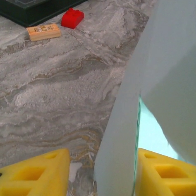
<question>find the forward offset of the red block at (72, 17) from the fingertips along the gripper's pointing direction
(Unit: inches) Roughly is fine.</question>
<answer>13 inches forward.</answer>
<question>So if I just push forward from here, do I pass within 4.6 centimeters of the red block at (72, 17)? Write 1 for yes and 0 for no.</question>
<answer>0</answer>
